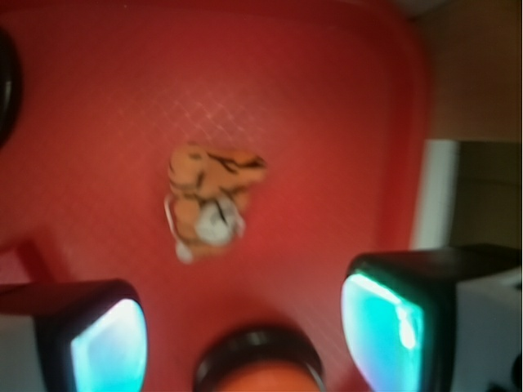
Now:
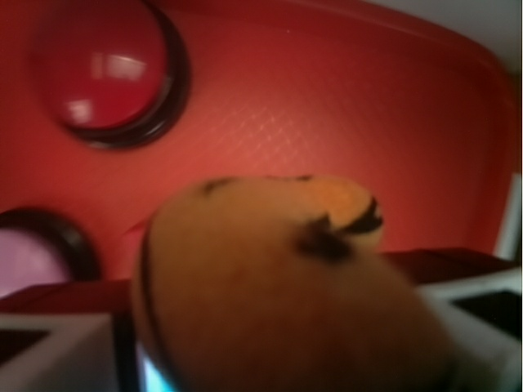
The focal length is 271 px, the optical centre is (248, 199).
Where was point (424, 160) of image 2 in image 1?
[314, 141]
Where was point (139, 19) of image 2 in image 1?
out of view
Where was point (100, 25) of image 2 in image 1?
out of view
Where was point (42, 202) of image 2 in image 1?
out of view
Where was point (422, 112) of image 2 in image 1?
[304, 80]
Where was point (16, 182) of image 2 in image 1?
out of view
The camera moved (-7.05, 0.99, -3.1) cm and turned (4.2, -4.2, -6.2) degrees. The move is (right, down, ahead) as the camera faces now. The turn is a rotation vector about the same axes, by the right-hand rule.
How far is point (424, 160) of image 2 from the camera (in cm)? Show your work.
Match in image 1: (314, 141)
Lens distortion: too large to triangulate
Estimated depth ≈ 17.9 cm
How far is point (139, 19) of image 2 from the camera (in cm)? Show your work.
Match in image 1: out of view, so can't triangulate
Estimated depth ≈ 12.5 cm
